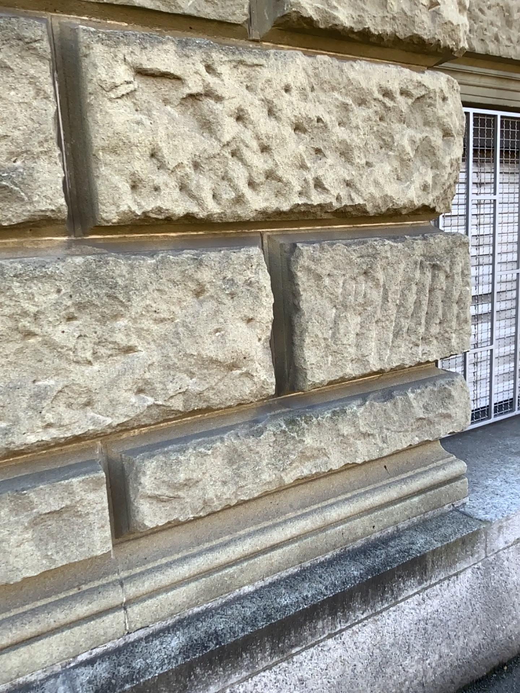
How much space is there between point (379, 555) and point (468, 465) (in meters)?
0.81

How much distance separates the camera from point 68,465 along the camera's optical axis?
1.41 metres

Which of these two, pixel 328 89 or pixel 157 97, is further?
pixel 328 89

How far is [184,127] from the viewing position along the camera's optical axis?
140 centimetres

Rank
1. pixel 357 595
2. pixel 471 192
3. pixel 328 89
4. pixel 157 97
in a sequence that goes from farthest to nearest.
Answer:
pixel 471 192
pixel 357 595
pixel 328 89
pixel 157 97

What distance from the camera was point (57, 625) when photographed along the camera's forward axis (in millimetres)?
1387

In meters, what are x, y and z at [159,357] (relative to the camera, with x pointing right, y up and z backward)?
(-0.25, -0.05, -1.43)

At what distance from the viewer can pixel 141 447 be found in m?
1.48

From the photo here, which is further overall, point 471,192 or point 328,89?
point 471,192

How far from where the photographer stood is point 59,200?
1275 mm

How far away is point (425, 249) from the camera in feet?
6.14

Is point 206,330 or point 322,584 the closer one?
point 206,330

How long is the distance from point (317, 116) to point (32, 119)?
0.76 metres

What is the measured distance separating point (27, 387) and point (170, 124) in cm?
70

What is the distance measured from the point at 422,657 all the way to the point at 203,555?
898 mm

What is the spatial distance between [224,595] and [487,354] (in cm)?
200

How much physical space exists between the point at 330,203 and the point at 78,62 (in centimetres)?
75

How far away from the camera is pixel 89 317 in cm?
132

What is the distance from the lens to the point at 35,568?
1318mm

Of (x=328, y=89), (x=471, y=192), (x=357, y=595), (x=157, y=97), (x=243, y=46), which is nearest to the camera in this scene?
(x=157, y=97)

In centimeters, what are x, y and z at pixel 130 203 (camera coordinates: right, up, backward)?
(-30, 32, -136)

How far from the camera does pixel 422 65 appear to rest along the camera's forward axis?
1.89 meters

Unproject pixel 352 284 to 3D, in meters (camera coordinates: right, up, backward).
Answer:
(0.28, 0.16, -1.72)
